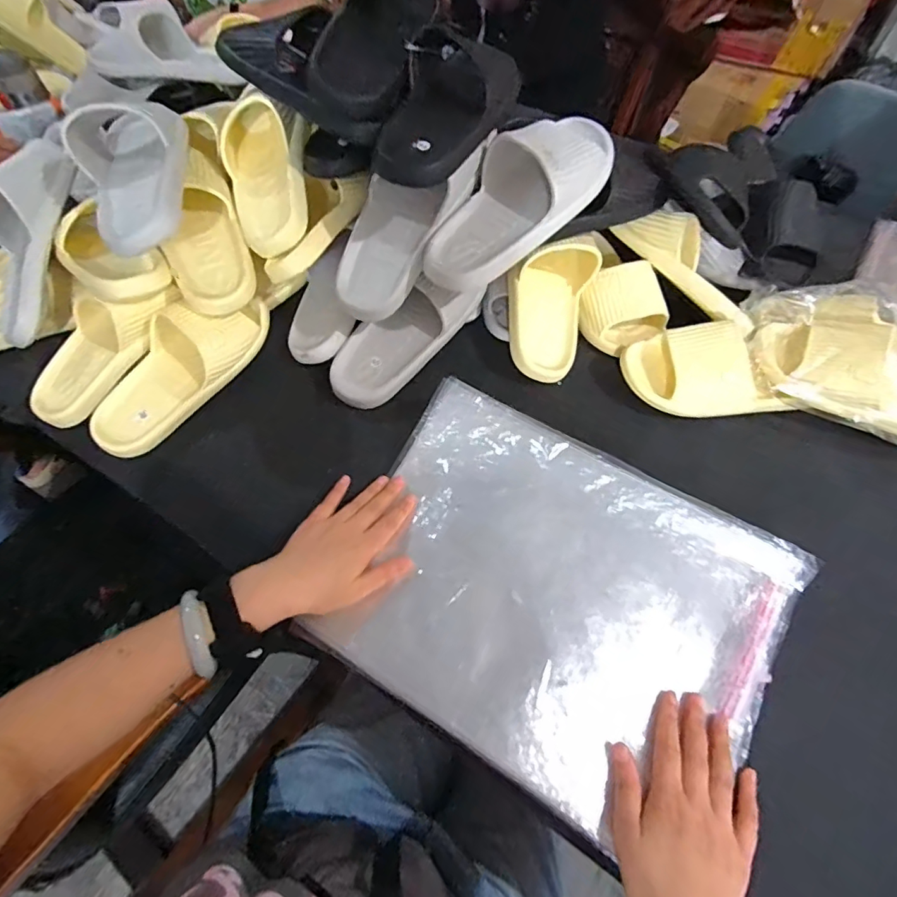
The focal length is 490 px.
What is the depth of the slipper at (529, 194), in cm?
54.7
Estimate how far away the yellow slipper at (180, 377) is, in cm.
57.6
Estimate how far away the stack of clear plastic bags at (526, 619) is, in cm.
45.8
